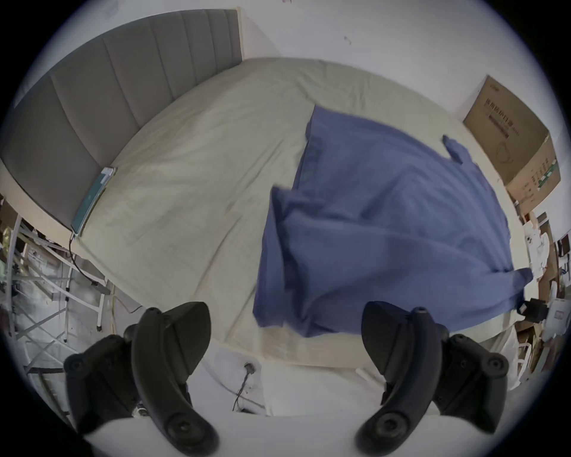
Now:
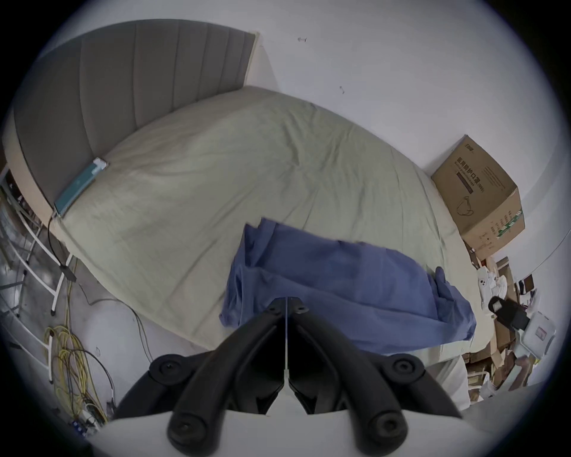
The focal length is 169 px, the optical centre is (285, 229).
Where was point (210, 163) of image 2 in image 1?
[221, 134]
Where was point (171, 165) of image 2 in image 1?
[178, 148]
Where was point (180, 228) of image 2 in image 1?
[196, 211]
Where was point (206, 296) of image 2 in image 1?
[237, 288]
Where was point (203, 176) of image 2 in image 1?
[215, 149]
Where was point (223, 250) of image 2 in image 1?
[251, 226]
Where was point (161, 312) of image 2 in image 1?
hidden
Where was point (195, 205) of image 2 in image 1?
[210, 181]
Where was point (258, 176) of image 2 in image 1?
[280, 134]
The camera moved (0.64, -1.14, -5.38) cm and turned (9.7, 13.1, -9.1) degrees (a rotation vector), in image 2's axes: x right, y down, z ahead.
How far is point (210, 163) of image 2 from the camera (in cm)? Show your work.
Same point in image 1: (221, 134)
Lens distortion: too large to triangulate
Depth by eye ≈ 29.9 cm
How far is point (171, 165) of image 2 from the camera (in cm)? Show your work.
Same point in image 1: (178, 148)
Lens distortion: too large to triangulate
Depth by eye ≈ 26.8 cm
